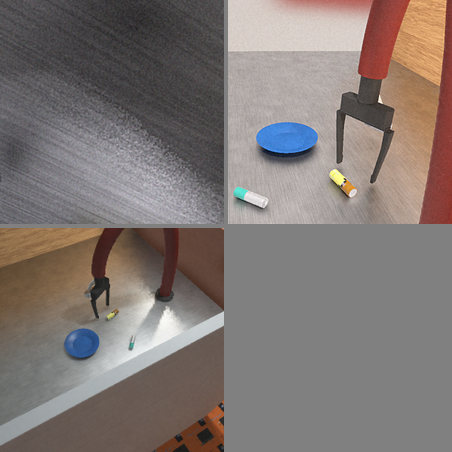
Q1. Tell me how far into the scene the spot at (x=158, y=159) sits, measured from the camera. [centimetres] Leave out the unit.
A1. 10.3

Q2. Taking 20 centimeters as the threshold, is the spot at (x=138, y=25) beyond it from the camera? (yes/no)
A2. no

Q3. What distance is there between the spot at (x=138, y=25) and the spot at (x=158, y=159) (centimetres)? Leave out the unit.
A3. 4.5

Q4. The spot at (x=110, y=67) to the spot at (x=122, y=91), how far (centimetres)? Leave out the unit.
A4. 0.8

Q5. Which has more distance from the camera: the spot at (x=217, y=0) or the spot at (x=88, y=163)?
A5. spot at (x=88, y=163)

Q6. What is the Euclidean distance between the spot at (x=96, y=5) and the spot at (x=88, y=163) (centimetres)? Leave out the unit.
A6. 5.2

